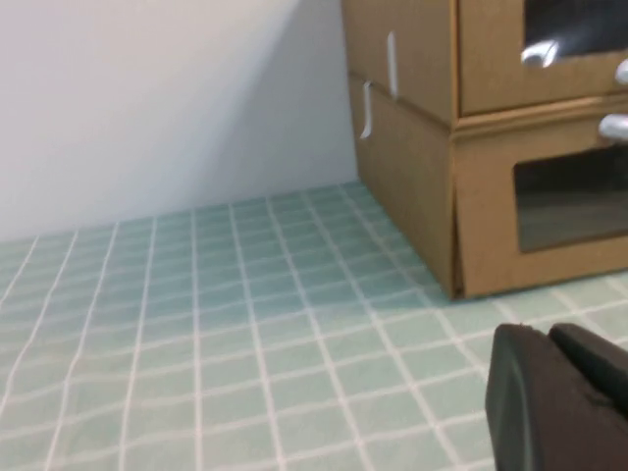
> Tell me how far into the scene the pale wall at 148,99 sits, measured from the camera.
Approx. 72.9cm
